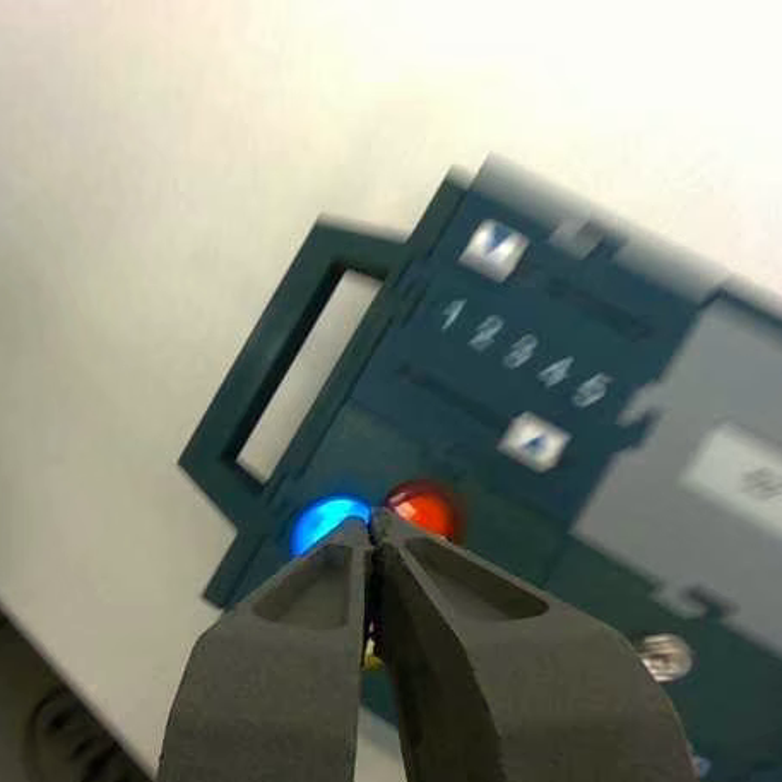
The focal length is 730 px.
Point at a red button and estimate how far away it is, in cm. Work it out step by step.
Pixel: (418, 500)
Edges: (394, 489), (458, 521)
Apparent span = sqrt((458 - 394)^2 + (521 - 489)^2) = 72 px
Real span: about 2.7 cm
Depth = focal length * real span / apparent span = 730 * 2.7 / 72 = 27.4 cm
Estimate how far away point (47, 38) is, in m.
0.413
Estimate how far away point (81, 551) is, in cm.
39.5
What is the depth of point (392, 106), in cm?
37.6
